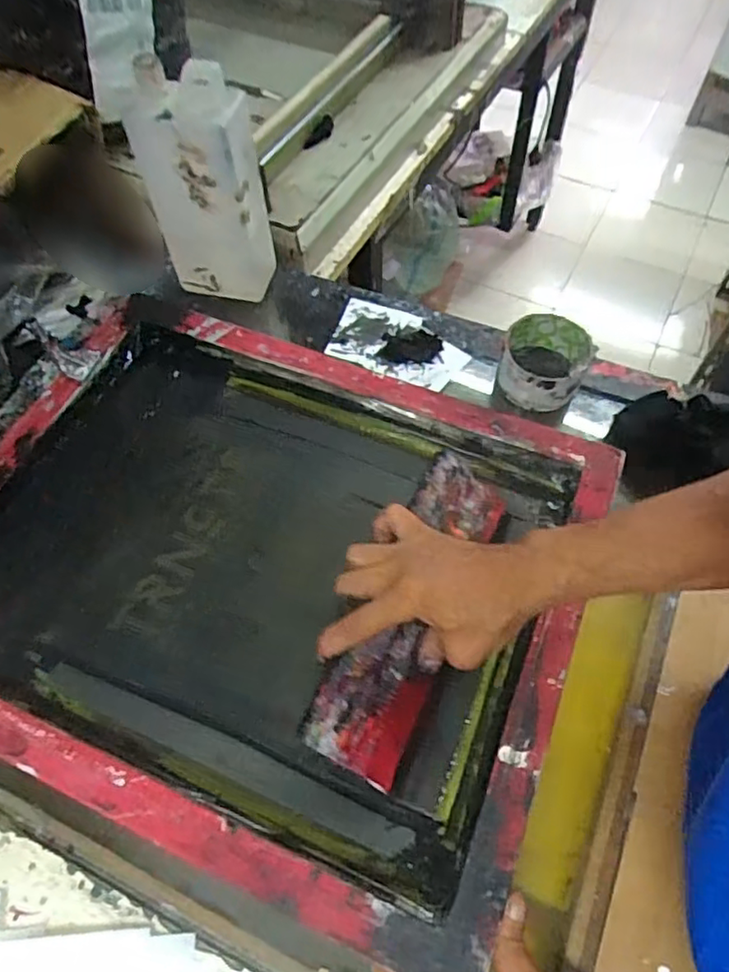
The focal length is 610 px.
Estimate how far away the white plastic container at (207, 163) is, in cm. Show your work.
Edge pixels: (191, 58), (235, 300)
Real size ≈ 23.6 cm
Size in the image = √((235 − 191)² + (300 − 58)²) = 246 px
Distance = focal length × real size / size in the image = 610 × 23.6 / 246 = 58.5 cm
